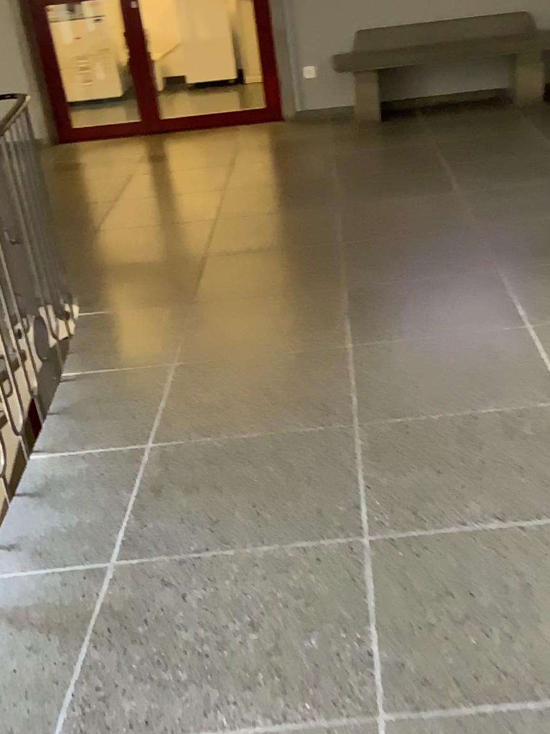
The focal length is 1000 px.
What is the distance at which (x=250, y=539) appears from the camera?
2710 mm

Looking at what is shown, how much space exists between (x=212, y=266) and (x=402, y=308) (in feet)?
3.89

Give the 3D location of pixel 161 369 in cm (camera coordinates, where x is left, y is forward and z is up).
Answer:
(43, 387, -1)

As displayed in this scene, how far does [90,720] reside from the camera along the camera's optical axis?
6.99 feet

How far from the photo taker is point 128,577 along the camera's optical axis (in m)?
2.62

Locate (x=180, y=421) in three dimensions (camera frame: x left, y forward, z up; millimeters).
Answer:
(322, 3436, -187)

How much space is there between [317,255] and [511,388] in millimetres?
1780

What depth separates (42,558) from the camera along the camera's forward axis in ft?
9.04

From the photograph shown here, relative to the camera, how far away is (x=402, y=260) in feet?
15.3

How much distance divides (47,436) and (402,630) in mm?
1628

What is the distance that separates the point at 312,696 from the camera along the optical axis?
2107 millimetres

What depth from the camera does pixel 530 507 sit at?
2658 millimetres

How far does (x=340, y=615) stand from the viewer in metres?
2.35

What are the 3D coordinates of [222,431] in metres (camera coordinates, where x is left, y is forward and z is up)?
(0.17, 3.33, -0.21)

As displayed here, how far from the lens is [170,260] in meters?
5.08

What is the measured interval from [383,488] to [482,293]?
155 centimetres
